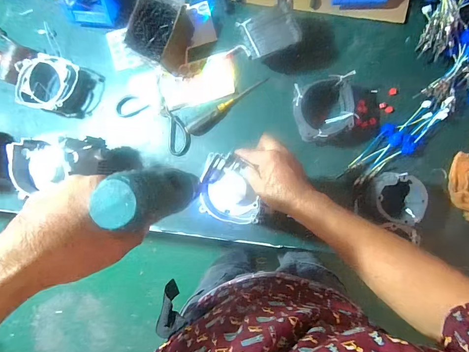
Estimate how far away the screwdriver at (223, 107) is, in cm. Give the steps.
Edges: (188, 134), (268, 79)
Real size parallel to the image plane ≈ 23.0 cm
Size in the image = √((268 - 188)² + (134 - 79)²) = 97 px
Focal length ≈ 290 px
Distance = focal length × real size / size in the image = 290 × 23.0 / 97 = 68.8 cm
